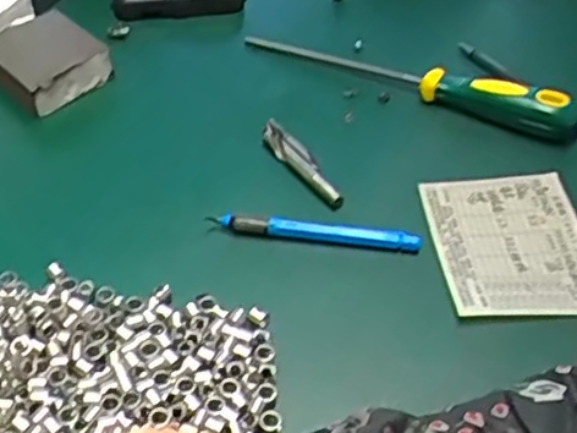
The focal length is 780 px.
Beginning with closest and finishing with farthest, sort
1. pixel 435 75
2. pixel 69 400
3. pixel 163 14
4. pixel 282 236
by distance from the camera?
pixel 69 400, pixel 282 236, pixel 435 75, pixel 163 14

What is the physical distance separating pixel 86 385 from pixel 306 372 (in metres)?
0.154

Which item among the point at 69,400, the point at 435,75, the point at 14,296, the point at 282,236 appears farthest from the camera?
the point at 435,75

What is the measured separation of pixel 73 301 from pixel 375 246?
176 mm

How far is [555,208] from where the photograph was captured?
49.1 cm

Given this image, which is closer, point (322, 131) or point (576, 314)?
point (576, 314)

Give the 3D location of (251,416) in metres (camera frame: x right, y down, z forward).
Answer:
(-0.018, 0.096, 0.376)

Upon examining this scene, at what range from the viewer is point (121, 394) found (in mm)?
382

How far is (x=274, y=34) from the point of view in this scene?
70.0 centimetres

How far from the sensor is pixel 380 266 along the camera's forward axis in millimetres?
462

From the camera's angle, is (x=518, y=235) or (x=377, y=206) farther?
(x=377, y=206)

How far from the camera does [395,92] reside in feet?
1.843

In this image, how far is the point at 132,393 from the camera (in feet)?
1.255

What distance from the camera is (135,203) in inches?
19.09

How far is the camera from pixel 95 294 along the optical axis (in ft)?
1.407

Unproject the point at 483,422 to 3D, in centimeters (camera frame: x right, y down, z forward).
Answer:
(7.8, 8.3, 31.6)

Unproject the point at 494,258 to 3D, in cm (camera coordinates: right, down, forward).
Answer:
(12.1, 2.5, 46.3)

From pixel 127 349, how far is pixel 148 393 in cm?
2.9

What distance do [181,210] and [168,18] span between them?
234mm

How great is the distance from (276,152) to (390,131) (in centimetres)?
9.4

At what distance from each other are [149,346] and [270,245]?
105mm

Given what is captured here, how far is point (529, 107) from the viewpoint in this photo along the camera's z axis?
52.8 centimetres

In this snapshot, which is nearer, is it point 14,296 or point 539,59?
point 14,296
